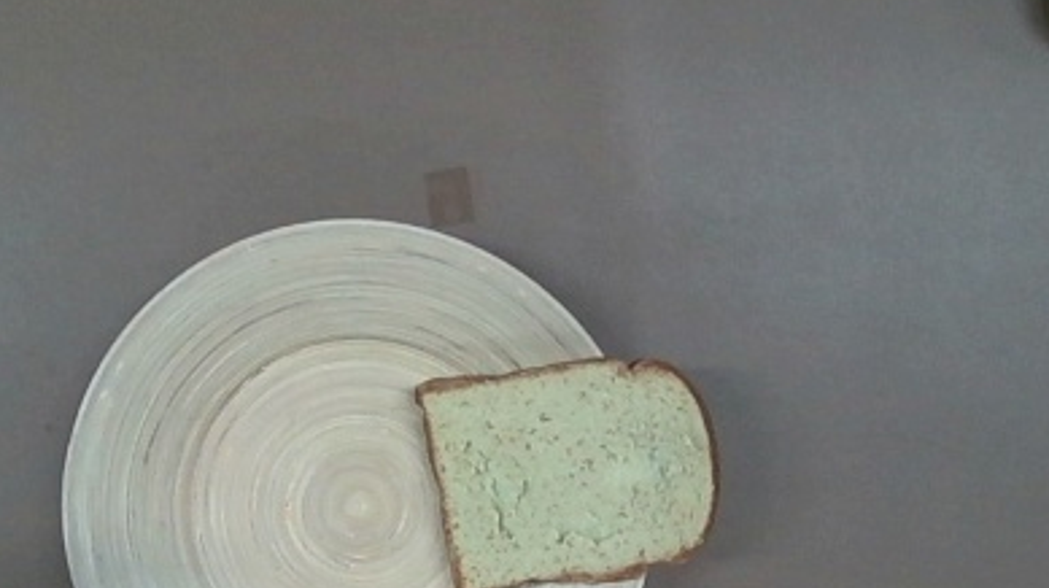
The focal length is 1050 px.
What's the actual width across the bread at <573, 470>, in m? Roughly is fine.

0.14m

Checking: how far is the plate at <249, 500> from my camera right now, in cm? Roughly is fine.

56cm

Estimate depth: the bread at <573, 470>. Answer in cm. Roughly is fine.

52cm

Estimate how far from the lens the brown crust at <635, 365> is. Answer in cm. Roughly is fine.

50cm

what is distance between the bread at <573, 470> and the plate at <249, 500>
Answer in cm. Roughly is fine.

18cm

